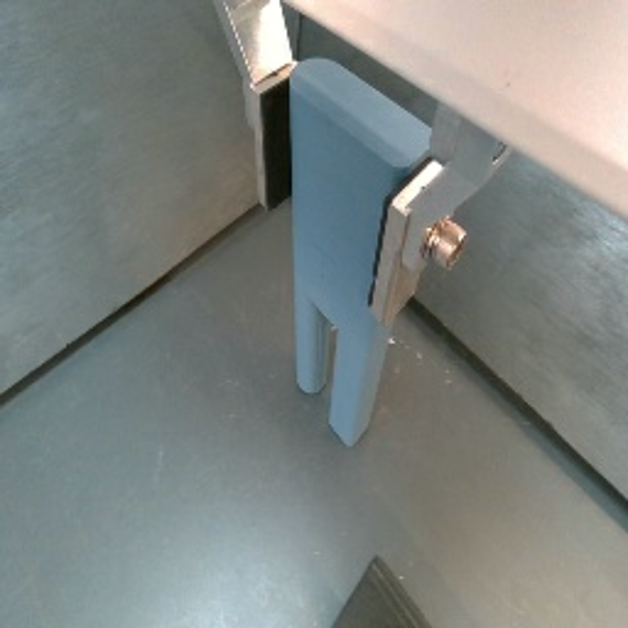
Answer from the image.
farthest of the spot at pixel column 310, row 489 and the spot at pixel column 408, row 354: The spot at pixel column 408, row 354.
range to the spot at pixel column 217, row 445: 23.0 centimeters.
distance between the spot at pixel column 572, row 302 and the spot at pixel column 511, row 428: 6.4 centimeters.
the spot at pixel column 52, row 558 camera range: 20.3 centimeters.
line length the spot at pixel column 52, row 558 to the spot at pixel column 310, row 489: 14.0 centimeters.
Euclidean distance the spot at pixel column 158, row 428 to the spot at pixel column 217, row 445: 3.9 centimeters.
